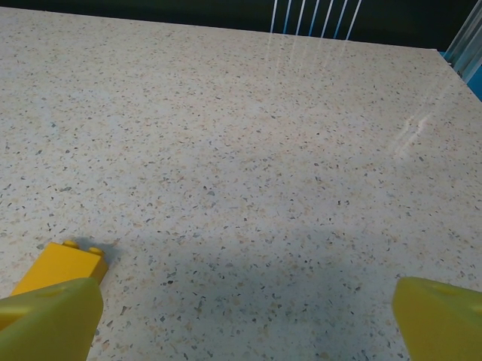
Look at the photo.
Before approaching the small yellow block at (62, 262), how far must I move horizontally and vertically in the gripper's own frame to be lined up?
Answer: In the gripper frame, pointing the fingers straight at the small yellow block at (62, 262) calls for a shift of 0.097 m left and 0.035 m down.
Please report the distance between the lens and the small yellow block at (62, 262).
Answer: The image puts the small yellow block at (62, 262) at a depth of 0.156 m.
